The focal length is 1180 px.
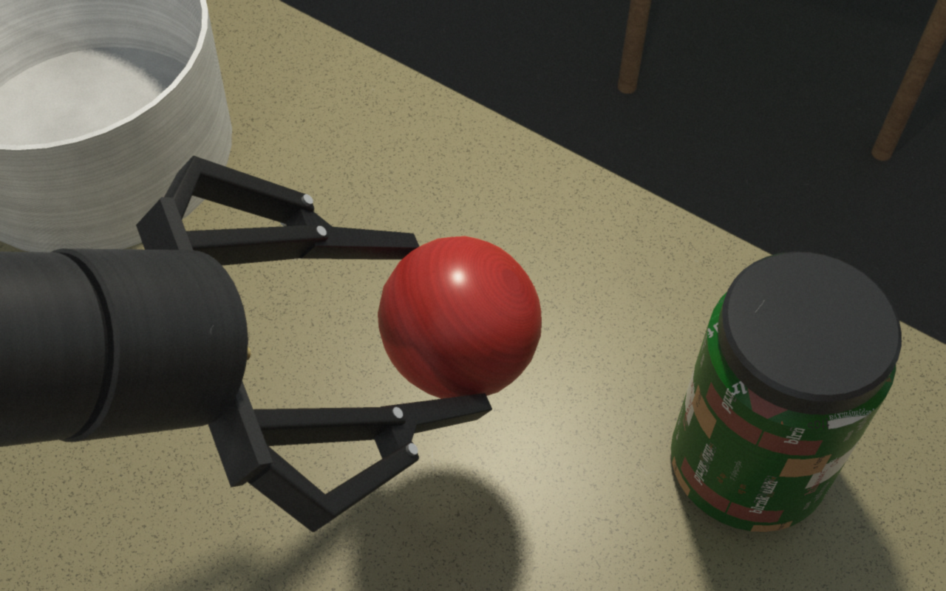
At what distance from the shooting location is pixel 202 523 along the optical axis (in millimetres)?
578

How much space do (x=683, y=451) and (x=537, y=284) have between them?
0.454 ft

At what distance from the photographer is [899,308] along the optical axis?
1547 millimetres

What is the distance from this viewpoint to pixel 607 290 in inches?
25.79

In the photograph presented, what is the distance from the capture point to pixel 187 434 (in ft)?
1.98

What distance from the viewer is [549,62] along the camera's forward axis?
179.3cm

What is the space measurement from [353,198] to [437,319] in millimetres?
237

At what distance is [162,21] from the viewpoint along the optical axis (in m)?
0.72

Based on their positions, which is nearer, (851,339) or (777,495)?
(851,339)

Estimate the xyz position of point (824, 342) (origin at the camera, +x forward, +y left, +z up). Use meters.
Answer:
(0.480, -0.143, -0.019)

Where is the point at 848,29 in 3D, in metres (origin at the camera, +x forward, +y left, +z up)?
(1.836, -0.585, 0.415)

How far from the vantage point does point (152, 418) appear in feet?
1.21

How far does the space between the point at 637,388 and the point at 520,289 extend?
6.21 inches

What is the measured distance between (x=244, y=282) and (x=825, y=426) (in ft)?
1.08

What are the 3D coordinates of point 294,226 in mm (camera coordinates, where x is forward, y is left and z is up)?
(458, 69, 27)

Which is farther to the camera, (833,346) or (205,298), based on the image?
(833,346)

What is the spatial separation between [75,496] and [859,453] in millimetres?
396

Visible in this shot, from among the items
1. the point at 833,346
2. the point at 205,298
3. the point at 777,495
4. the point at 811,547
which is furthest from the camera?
the point at 811,547

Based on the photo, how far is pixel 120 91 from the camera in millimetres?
731

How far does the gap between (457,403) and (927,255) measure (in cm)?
128.6

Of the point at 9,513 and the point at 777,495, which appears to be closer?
the point at 777,495

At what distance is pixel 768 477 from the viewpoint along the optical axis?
0.52 meters

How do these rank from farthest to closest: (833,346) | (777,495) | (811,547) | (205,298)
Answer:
(811,547) > (777,495) > (833,346) > (205,298)
